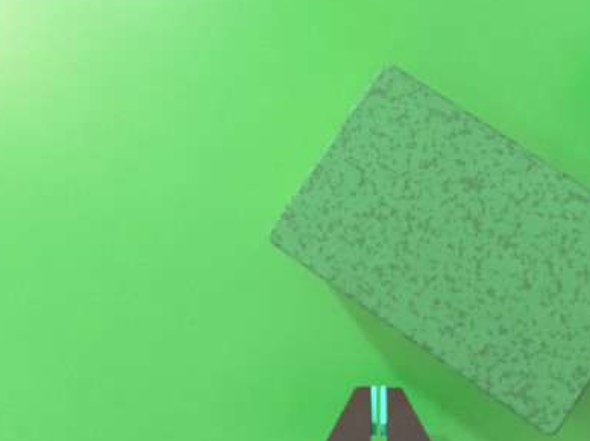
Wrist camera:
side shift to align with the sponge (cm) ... 2.3 right
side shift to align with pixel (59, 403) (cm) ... 10.2 left
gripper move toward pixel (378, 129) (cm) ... 0.0 left / 7.3 up / 0.5 forward
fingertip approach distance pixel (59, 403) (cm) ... 1.6
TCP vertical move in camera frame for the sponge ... up
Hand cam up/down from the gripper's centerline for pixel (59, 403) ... down
